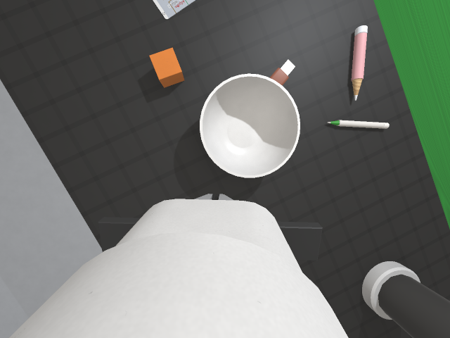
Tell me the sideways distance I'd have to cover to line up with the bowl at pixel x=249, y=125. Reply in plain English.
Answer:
The arm's lateral step to align the jaws with the bowl is 1.7 inches right.
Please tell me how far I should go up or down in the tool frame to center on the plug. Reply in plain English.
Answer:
The tool-frame vertical offset from the gripper line to the plug comes out to 5.0 inches up.
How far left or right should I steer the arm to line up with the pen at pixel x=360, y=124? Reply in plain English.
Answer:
The horizontal offset in the image from the tool tip to the pen at pixel x=360, y=124 is 8.2 inches right.
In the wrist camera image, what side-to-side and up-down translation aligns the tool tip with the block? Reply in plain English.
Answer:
For the TCP to aim directly at the block, the required in-plane correction is 2.5 inches left and 4.9 inches up.
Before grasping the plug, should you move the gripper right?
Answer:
yep
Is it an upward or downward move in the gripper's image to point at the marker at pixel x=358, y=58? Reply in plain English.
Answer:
In the wrist camera frame, the gripper points at the marker at pixel x=358, y=58 by going up.
